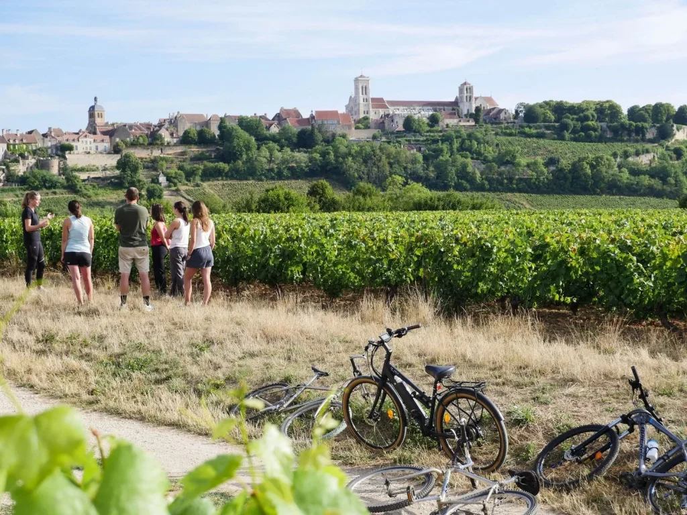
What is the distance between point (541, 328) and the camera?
9469 mm

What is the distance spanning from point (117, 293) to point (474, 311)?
6575mm

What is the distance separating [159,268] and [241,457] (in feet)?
39.8

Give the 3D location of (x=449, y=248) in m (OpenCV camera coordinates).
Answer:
(1.81, -0.15, 11.44)

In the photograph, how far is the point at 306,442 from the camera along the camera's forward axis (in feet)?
18.7

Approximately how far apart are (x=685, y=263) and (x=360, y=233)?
19.4 ft

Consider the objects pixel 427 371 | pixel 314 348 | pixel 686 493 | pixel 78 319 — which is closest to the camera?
pixel 686 493

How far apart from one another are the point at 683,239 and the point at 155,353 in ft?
24.9

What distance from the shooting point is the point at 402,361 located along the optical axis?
296 inches

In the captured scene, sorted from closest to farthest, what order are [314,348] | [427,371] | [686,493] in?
1. [686,493]
2. [427,371]
3. [314,348]

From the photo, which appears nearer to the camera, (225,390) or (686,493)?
(686,493)

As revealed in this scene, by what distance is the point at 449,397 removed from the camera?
5.23 m

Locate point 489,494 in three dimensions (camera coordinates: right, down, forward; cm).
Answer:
(92, 149, 423)

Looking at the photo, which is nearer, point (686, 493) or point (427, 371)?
point (686, 493)

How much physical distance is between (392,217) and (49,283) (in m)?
13.0

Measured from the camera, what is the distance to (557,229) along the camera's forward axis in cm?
1482

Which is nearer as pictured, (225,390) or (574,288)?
(225,390)

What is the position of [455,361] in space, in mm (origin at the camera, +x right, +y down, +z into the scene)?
(1221, 1133, 7348)

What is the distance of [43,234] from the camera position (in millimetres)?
18453

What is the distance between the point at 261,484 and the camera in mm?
664

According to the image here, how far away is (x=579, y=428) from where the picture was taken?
16.6 feet

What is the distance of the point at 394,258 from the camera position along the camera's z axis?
1215cm

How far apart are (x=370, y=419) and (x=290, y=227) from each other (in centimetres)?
948
